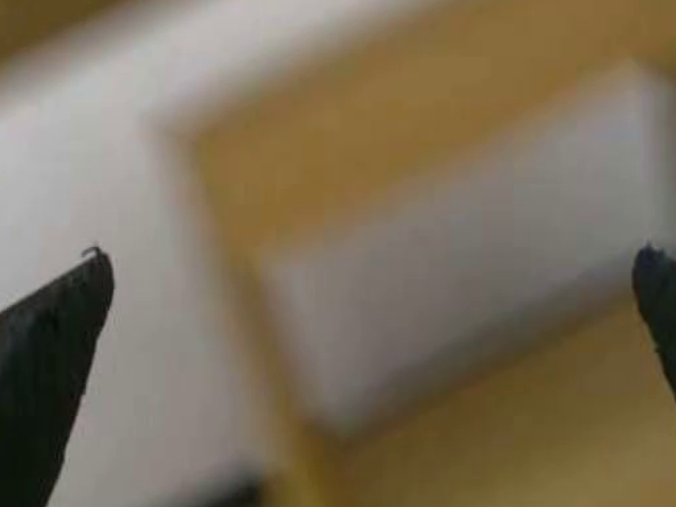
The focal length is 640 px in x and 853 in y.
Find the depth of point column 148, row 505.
~36.2 inches
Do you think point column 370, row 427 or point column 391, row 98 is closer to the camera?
point column 391, row 98
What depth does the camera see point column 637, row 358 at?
~28.4 inches
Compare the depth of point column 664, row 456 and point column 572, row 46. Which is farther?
point column 664, row 456
